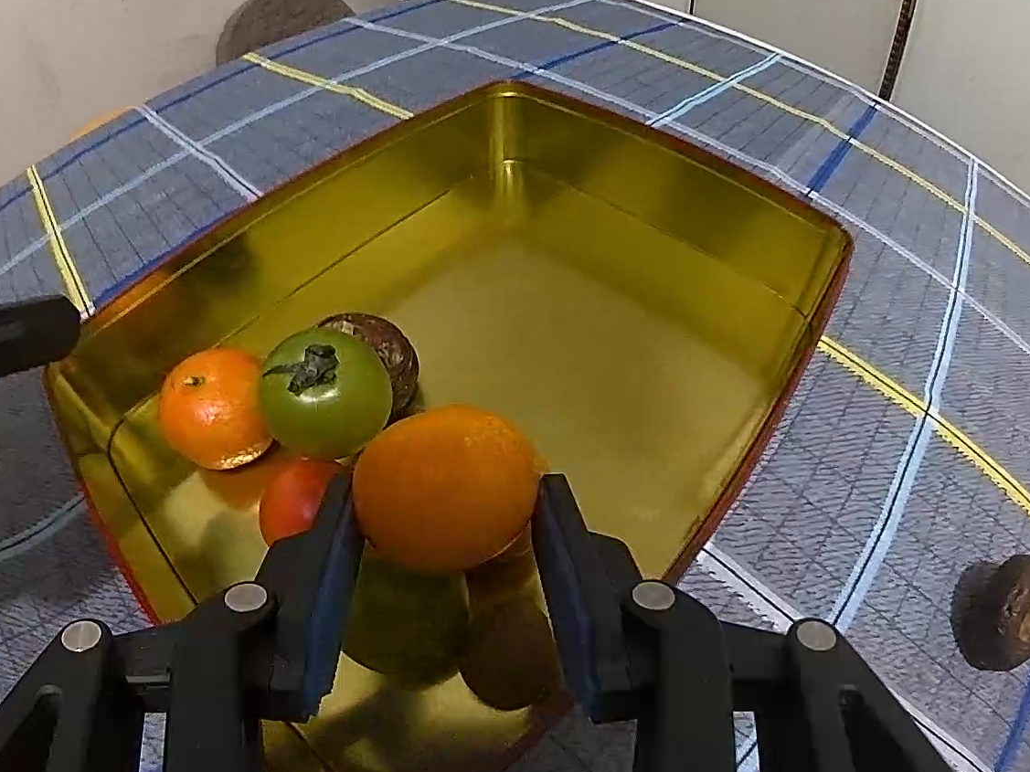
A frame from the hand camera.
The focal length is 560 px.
Question: The small orange fruit at <447, 485> is the target. Does the dark brown wrinkled fruit at <401, 354> need to go farther from the camera or closer to it to reach it? Answer with one word.
Answer: Closer.

Question: When the dark brown wrinkled fruit at <401, 354> is moved to the small orange fruit at <447, 485>, is the motion up or down in the image?
Answer: Down.

Question: If the fingers spread to 0.08 m, is the small orange fruit at <447, 485> too wide for them?
Answer: No.

